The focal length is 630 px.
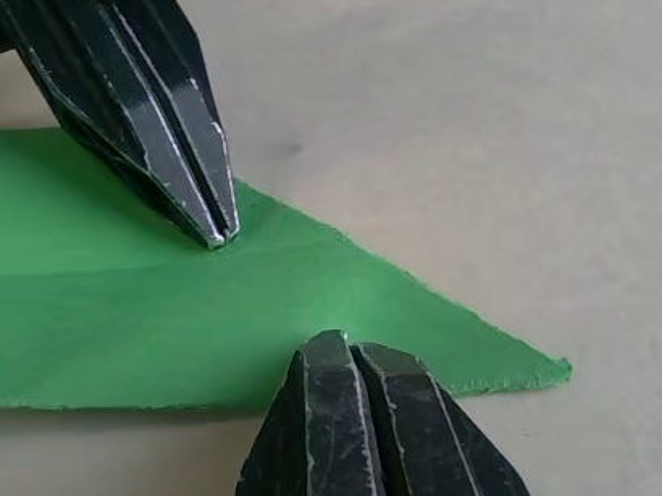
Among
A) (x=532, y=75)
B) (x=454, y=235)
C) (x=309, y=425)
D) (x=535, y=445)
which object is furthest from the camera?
(x=532, y=75)

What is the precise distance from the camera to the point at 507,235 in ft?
0.410

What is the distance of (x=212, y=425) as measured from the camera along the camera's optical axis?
10.0cm

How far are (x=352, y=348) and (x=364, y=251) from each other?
38 millimetres

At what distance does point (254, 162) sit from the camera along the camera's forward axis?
0.464 feet

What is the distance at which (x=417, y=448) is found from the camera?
0.065 metres

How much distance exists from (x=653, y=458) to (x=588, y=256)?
0.040 metres

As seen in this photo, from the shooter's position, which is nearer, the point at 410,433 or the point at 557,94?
the point at 410,433

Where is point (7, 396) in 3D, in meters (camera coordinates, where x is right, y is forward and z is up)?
(-0.051, 0.095, -0.023)

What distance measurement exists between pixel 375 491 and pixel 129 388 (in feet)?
0.167

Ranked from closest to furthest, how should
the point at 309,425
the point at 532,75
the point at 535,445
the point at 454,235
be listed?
the point at 309,425 → the point at 535,445 → the point at 454,235 → the point at 532,75

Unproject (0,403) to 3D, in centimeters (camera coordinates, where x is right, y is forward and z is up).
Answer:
(-5.2, 9.5, -2.4)

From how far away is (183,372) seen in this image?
0.323ft

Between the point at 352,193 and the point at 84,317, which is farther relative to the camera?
the point at 352,193

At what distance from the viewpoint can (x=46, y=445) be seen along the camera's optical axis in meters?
0.104

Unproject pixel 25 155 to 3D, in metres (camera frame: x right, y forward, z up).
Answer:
(-0.068, 0.138, 0.020)

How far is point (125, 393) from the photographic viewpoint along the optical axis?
0.316ft

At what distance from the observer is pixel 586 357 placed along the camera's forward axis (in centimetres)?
10.7

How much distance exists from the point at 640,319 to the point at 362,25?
0.342 feet

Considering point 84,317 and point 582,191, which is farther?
point 582,191

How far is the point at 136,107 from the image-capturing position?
118 millimetres

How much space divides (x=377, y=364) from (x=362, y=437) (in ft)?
0.047

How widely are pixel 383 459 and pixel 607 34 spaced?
0.142 meters
